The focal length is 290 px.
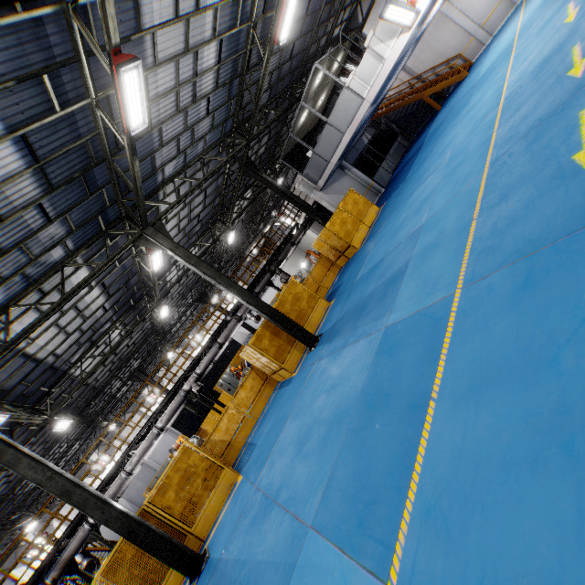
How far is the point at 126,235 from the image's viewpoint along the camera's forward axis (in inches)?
496

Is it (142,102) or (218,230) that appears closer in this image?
(142,102)

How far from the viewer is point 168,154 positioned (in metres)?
11.8

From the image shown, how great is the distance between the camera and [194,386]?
15328 millimetres

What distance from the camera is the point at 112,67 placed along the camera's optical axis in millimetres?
6328

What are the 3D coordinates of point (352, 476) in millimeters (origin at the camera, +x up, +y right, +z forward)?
(-2789, 907, 4430)

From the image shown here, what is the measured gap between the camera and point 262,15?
11758 millimetres

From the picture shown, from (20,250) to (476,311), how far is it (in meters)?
11.3

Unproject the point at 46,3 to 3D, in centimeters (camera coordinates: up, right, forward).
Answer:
(549, -467, 555)

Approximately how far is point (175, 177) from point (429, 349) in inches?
497

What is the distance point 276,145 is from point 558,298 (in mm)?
24097

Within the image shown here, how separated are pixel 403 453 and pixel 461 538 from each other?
48.4 inches

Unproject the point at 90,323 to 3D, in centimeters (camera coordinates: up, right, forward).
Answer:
(-150, -995, 1438)

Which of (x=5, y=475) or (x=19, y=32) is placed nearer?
(x=19, y=32)

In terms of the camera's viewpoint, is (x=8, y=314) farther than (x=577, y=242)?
Yes

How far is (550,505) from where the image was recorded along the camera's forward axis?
2135mm

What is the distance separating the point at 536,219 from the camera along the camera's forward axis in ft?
13.8

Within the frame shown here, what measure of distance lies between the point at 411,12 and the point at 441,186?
299 inches

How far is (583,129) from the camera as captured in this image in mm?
4508

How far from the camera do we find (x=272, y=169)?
91.4 feet

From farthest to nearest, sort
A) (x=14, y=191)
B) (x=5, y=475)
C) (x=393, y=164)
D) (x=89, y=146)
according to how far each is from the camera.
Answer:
(x=393, y=164) → (x=5, y=475) → (x=89, y=146) → (x=14, y=191)

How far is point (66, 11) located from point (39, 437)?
20.9 meters

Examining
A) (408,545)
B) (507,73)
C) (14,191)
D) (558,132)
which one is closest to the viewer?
(408,545)
